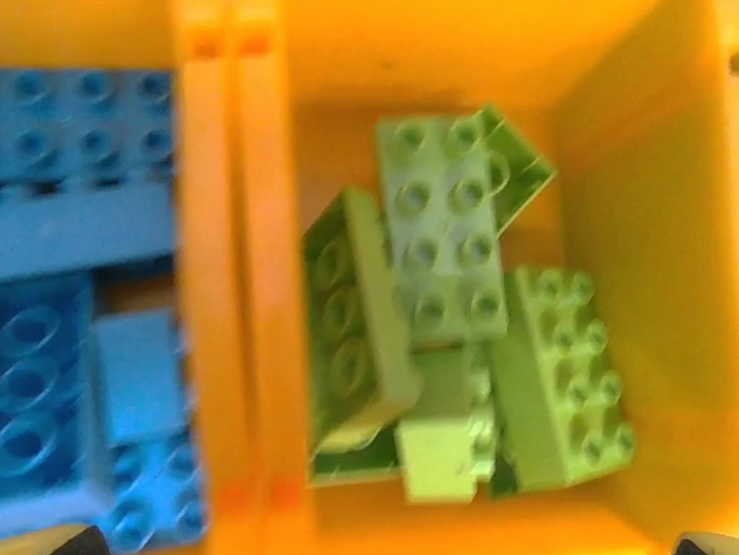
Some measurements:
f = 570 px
In a pixel editor, which arrow, right or left, would you hold to drag a marker placed on the light green brick at (x=447, y=436) over to the light green lego at (x=569, y=436)?

Right

Suppose the camera were aimed squarely at the light green lego at (x=569, y=436). Which way, left or right, should it pan to center the light green brick at (x=447, y=436)?

Left

